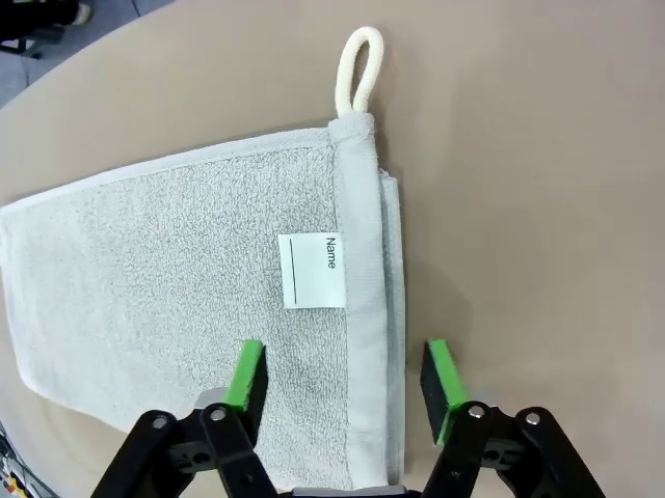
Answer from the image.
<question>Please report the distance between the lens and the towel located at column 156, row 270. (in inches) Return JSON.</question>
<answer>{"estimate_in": 7.5}</answer>
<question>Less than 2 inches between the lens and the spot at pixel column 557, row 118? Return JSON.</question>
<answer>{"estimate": false}</answer>
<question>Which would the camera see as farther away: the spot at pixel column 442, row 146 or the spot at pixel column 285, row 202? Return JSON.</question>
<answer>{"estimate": "spot at pixel column 285, row 202"}</answer>
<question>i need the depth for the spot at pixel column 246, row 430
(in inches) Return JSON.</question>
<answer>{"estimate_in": 4.1}</answer>
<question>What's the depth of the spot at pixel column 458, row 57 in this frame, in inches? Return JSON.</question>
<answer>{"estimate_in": 4.7}</answer>
